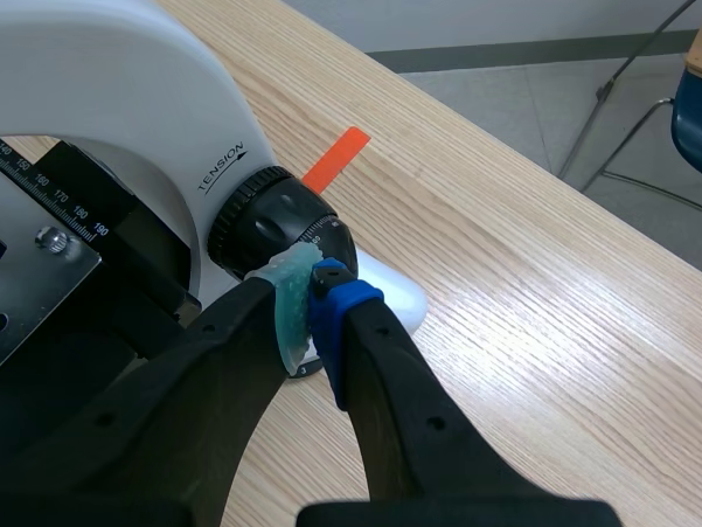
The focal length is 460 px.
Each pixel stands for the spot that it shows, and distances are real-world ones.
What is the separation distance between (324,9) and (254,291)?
49.96 inches

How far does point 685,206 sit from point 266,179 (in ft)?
4.91

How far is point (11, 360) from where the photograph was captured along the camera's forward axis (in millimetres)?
145

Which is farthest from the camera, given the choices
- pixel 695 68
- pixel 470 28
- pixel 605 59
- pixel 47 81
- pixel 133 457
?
pixel 605 59

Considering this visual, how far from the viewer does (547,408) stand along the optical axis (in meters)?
0.33

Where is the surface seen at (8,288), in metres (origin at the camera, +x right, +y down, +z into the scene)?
(-0.115, 0.008, 0.151)

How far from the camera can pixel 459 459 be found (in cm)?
6.1

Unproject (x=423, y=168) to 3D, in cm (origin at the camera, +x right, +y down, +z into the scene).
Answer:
(6.2, -8.1, 39.1)

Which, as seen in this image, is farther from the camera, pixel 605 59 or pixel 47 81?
pixel 605 59

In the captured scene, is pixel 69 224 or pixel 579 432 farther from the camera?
pixel 579 432

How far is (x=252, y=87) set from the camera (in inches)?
16.34

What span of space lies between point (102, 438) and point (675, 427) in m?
0.39

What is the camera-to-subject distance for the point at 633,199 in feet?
4.31

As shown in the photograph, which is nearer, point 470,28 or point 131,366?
point 131,366

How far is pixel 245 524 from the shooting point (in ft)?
0.98

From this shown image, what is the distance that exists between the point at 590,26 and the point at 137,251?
1.64m

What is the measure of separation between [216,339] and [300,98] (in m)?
0.36

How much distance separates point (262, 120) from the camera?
15.91 inches

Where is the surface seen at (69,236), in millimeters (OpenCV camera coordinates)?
(-97, -9, 156)

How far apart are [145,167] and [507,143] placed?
1.39 metres

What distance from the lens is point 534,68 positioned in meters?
1.48

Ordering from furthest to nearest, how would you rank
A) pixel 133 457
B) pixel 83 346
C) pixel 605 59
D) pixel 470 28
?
pixel 605 59, pixel 470 28, pixel 83 346, pixel 133 457

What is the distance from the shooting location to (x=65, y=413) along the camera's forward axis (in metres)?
0.14
